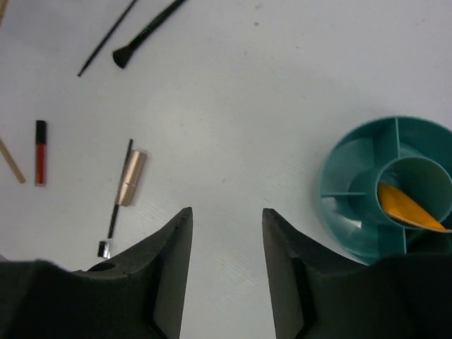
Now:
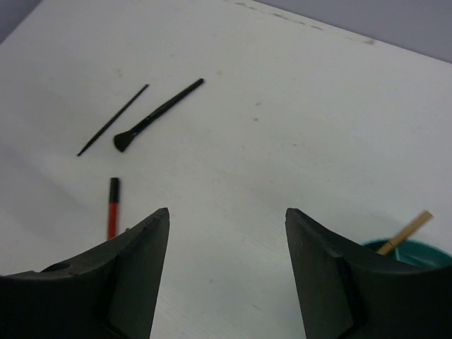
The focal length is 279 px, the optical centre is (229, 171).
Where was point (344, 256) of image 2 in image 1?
on the gripper
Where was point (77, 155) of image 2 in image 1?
[78, 75]
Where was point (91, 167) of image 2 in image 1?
[94, 86]
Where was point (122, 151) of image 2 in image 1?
[123, 67]
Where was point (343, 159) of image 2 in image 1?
[346, 58]
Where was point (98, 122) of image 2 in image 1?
[93, 39]
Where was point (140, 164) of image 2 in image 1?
[143, 79]
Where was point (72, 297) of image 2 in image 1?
on the gripper
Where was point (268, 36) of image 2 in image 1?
out of view
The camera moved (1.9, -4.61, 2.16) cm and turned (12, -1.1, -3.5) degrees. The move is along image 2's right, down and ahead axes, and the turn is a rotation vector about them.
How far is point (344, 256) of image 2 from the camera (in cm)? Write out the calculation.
Same point in image 1: it moves with the camera, so can't triangulate
Depth by eye ≈ 8.2 cm
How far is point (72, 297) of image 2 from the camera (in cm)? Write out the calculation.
Same point in image 1: it moves with the camera, so can't triangulate
Depth by eye ≈ 5.7 cm
